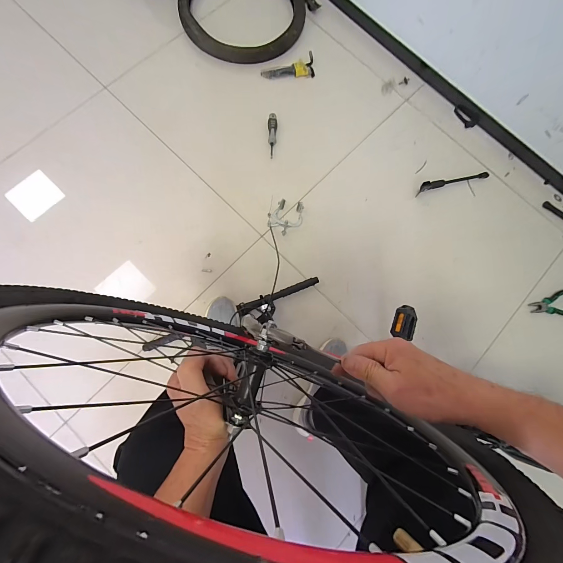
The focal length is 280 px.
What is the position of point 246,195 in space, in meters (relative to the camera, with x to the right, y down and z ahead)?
(-0.126, -0.306, 0.991)

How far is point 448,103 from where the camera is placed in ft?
3.42

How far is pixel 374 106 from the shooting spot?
102.5 cm

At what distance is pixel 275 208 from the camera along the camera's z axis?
3.072 ft

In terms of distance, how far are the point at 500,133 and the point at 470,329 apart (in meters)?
0.74

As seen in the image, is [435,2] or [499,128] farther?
[499,128]

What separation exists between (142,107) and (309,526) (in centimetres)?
146.5

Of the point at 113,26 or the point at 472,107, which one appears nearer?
the point at 472,107

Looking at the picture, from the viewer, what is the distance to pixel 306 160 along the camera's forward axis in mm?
984

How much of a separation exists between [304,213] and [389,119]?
0.49 m

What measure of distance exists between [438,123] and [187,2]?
40.20 inches

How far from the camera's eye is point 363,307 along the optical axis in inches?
36.24

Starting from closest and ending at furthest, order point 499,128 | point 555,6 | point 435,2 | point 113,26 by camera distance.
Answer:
point 555,6 < point 435,2 < point 499,128 < point 113,26

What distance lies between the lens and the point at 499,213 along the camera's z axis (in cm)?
99.6

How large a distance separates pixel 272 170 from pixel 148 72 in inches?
22.84

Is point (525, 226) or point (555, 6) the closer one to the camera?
point (555, 6)

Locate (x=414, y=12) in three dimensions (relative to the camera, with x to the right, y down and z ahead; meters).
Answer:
(0.440, -0.892, 0.922)

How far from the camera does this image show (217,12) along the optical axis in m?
1.02

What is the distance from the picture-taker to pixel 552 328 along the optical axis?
94.3cm

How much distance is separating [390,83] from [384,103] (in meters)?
0.08

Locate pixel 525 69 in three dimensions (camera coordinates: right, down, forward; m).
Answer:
(0.746, -0.647, 0.850)

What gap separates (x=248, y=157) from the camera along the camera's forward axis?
0.97m

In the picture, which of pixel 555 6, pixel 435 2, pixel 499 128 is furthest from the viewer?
pixel 499 128
